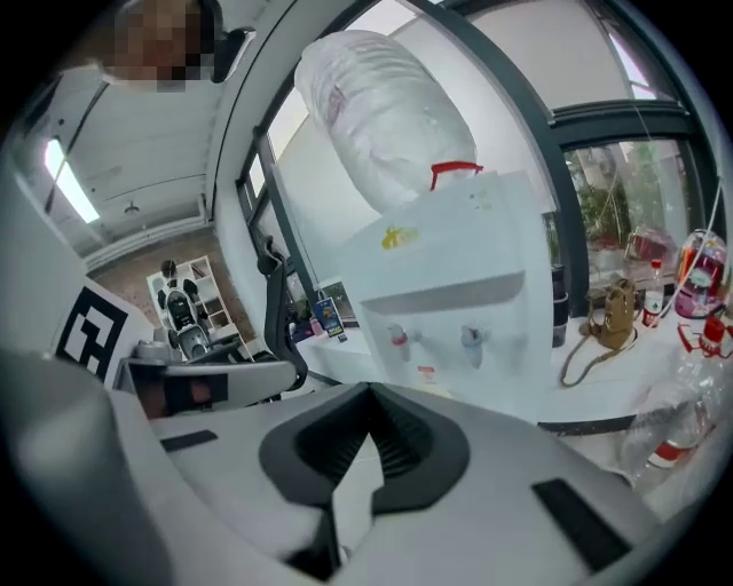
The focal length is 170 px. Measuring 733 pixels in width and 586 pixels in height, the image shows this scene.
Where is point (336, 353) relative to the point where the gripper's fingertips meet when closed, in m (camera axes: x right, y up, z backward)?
(-0.199, -0.307, -0.925)

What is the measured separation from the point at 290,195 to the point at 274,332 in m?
1.20

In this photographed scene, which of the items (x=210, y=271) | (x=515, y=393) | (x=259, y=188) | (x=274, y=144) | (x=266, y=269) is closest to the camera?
(x=515, y=393)

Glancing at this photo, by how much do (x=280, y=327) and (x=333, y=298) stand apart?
74.4 cm

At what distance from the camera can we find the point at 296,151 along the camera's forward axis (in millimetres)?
1069

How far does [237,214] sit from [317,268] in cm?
157.4

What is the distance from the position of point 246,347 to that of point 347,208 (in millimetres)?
2889

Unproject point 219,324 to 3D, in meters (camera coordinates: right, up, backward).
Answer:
(-2.390, -0.466, -2.224)

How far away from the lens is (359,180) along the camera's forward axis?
292 mm

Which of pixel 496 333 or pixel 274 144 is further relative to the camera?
pixel 274 144

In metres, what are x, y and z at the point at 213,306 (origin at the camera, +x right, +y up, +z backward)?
(-2.489, -0.174, -2.208)

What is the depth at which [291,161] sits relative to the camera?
1140mm

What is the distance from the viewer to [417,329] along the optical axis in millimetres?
285

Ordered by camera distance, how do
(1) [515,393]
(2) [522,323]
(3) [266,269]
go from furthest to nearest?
(3) [266,269]
(1) [515,393]
(2) [522,323]

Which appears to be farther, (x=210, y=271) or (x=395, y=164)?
(x=210, y=271)

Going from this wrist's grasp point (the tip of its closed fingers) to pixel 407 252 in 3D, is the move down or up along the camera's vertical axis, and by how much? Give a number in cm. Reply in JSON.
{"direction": "up", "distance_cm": 10.6}

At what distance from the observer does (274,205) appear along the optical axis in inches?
52.14

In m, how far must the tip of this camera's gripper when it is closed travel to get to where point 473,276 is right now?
0.15

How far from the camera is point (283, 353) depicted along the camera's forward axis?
768 mm

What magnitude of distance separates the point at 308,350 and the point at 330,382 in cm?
31.7

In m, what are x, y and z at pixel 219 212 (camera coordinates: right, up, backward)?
(-2.120, 1.176, -1.844)

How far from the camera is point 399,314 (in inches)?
11.66

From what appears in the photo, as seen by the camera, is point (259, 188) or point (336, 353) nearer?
point (336, 353)

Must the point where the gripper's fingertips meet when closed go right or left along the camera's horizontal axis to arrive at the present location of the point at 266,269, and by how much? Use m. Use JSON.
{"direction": "left", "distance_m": 0.636}

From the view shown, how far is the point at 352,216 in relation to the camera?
1020mm

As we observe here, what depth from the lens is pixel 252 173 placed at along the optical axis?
164.3cm

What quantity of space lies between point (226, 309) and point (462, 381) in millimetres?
3230
